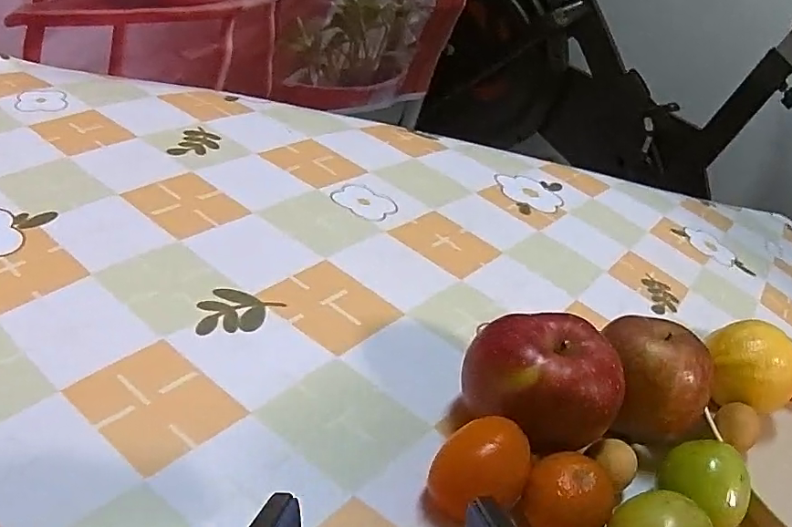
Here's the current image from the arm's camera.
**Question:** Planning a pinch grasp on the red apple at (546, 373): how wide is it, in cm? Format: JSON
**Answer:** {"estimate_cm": 6.8}

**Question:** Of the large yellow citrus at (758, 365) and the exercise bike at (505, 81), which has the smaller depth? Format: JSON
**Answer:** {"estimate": "large yellow citrus"}

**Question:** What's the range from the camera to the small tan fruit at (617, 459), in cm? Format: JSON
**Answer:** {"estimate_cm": 28.6}

